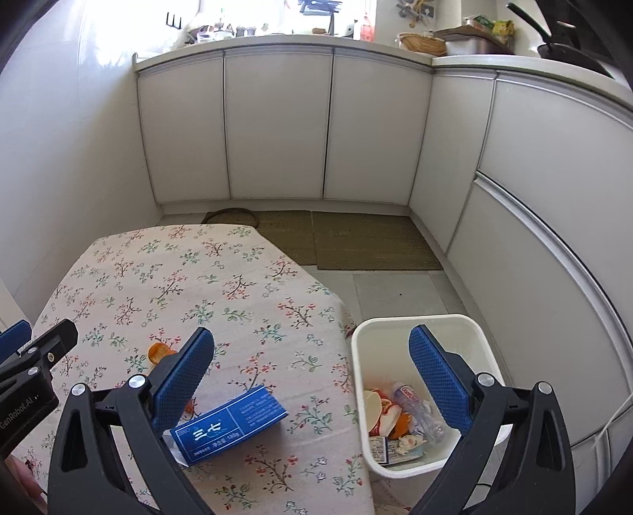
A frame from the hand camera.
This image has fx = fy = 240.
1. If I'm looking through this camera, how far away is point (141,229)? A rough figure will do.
Around 47 cm
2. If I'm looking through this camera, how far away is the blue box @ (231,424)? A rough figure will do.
Around 17 cm
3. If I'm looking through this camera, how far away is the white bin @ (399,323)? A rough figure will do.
Around 34 cm
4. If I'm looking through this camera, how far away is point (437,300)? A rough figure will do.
Around 73 cm
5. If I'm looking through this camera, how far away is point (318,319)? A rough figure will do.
Around 34 cm
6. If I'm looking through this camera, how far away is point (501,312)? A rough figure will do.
Around 48 cm
